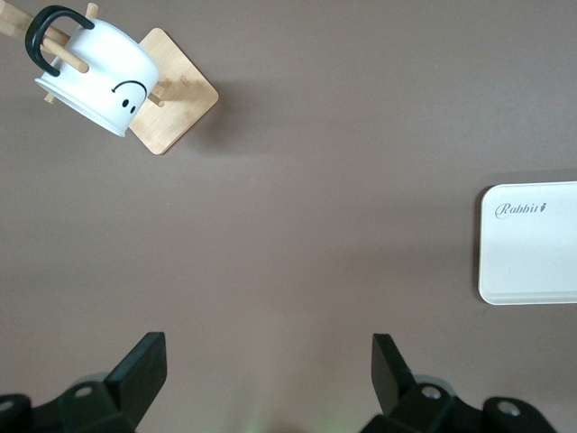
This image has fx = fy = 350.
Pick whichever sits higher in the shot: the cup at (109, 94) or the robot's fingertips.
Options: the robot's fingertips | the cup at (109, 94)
the cup at (109, 94)
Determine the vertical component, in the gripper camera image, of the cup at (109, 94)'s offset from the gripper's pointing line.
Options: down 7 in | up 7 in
up 7 in
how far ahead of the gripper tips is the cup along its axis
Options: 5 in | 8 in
8 in
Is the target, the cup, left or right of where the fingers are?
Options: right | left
left
